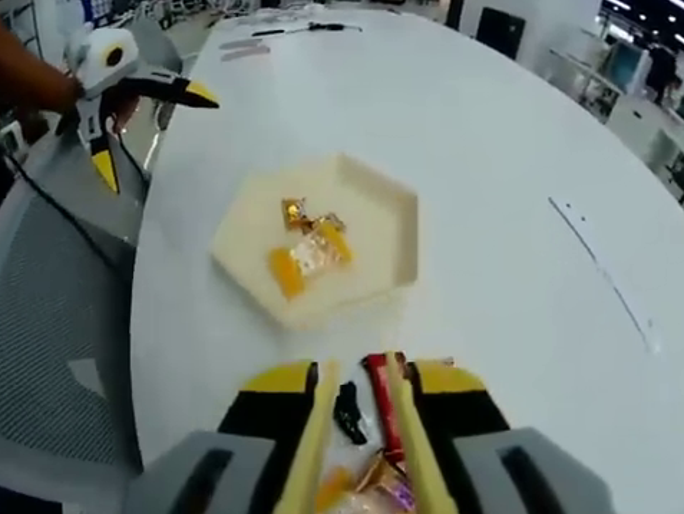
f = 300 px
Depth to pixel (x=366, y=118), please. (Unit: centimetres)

48.1 centimetres

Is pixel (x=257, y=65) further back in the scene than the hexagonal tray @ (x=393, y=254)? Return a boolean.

True

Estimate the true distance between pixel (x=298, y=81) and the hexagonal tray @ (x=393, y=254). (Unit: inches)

19.1 inches

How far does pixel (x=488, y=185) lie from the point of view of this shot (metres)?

0.392 metres

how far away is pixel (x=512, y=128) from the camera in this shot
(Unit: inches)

20.0 inches

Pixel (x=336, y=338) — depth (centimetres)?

26.1 centimetres

